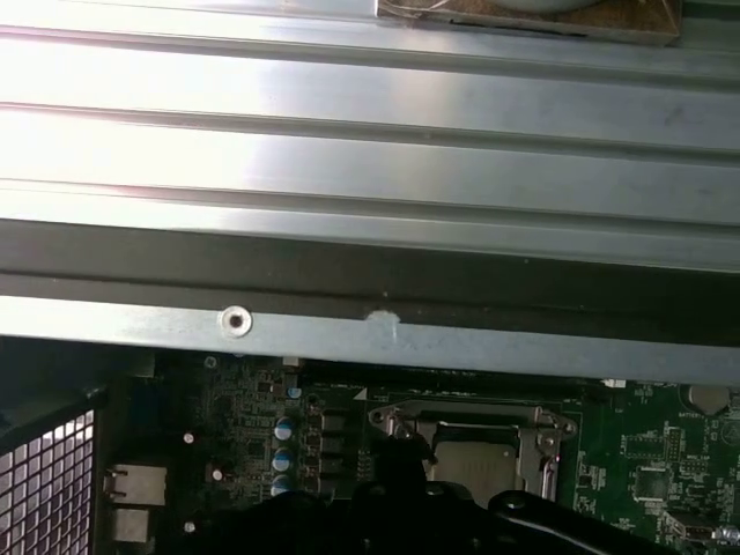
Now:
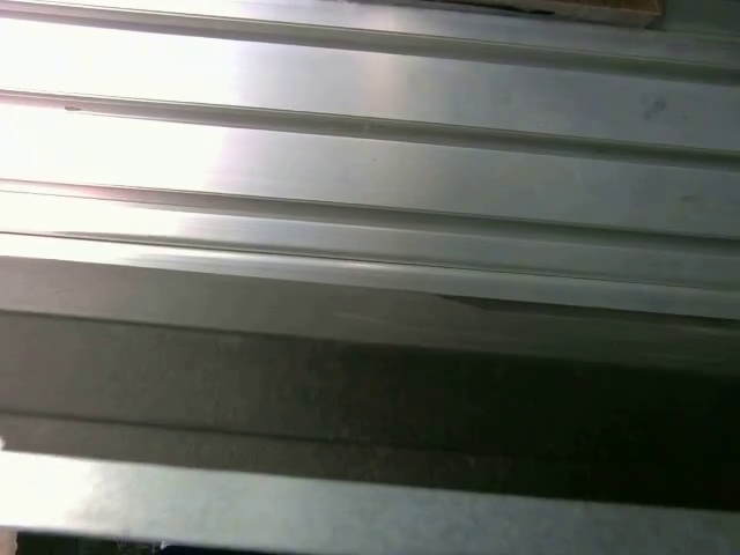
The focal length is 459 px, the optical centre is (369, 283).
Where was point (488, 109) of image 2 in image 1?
[530, 118]
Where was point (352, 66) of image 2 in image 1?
[413, 83]
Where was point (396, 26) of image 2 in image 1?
[451, 48]
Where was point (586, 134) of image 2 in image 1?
[615, 139]
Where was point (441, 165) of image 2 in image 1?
[489, 168]
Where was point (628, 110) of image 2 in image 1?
[652, 117]
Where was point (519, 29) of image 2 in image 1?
[557, 49]
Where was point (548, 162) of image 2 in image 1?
[582, 163]
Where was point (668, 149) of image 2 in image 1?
[687, 151]
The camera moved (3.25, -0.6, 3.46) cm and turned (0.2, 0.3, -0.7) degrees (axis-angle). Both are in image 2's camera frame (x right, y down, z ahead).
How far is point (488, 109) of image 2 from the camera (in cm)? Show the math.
Same point in image 1: (530, 118)
Lens distortion: small
Without the rotation = (530, 118) rotated by (-0.2, -0.3, 0.7) degrees = (529, 122)
Shift in x = 529 - 488 = 41 px
Pixels from centre = 529 - 369 = 160 px
Depth = (focal length × move right - pixels from centre × move ahead) / shift = (459 × 3.25 - 160 × 3.46) / 41 = (1491.75 - 553.6) / 41 = 938.15 / 41 = 22.9 cm
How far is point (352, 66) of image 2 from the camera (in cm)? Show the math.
Same point in image 1: (413, 83)
Lens distortion: small
Without the rotation = (413, 83) rotated by (-0.2, -0.3, 0.7) degrees = (413, 86)
Shift in x = 413 - 352 = 61 px
Pixels from centre = 413 - 369 = 44 px
Depth = (focal length × move right - pixels from centre × move ahead) / shift = (459 × 3.25 - 44 × 3.46) / 61 = (1491.75 - 152.24) / 61 = 1339.51 / 61 = 22.0 cm
